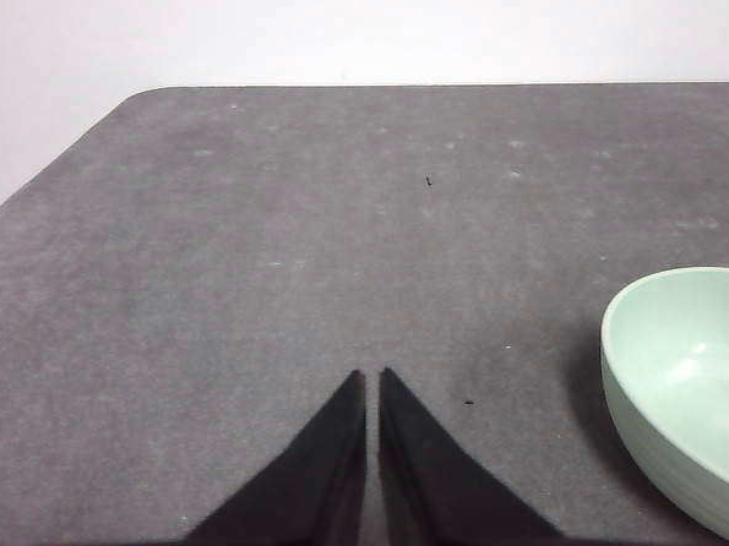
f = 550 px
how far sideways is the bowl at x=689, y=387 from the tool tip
Approximately 5.9 inches right.
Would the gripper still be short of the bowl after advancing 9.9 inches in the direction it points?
Nope.
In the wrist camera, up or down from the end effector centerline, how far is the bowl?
3.3 inches down.
